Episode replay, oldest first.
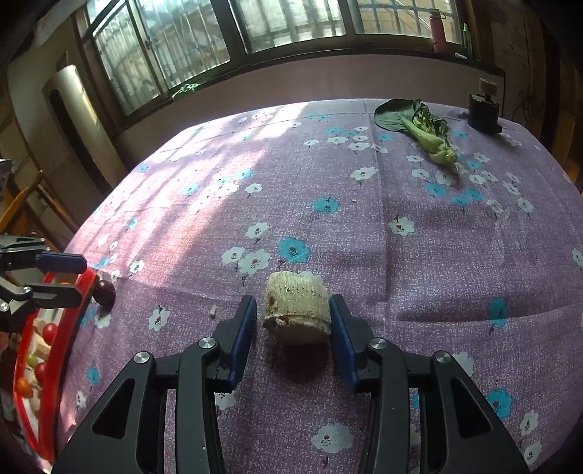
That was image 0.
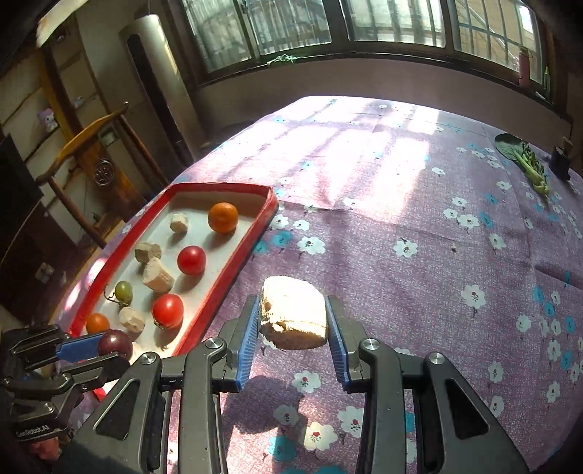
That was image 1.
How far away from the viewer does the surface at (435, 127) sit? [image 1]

Approximately 0.341 m

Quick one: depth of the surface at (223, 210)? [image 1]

Approximately 0.241 m

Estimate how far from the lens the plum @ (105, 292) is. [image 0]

Approximately 0.170 m

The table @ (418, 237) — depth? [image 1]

Approximately 0.195 m

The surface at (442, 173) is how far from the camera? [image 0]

Approximately 0.181 m

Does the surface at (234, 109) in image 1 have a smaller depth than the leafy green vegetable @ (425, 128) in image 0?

No

